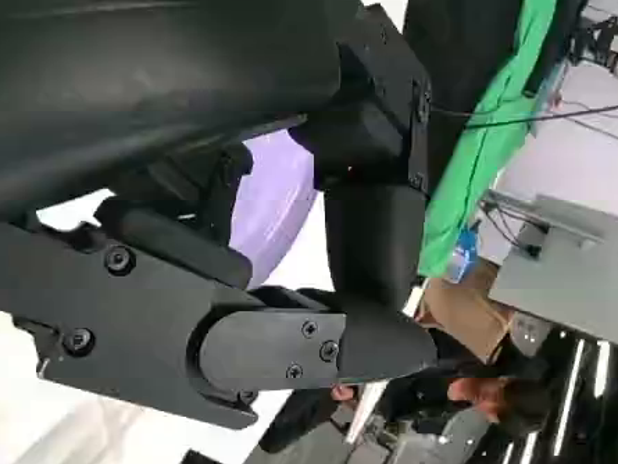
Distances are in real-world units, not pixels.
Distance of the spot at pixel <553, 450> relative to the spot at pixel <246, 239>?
Approximately 569.9 cm

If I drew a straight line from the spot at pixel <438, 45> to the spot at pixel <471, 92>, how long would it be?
Approximately 8.5 cm

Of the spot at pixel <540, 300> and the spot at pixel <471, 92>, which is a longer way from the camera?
The spot at pixel <540, 300>

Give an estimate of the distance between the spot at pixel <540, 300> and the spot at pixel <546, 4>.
Approximately 74.5 cm

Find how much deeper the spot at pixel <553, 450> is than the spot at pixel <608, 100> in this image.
Approximately 322.0 cm

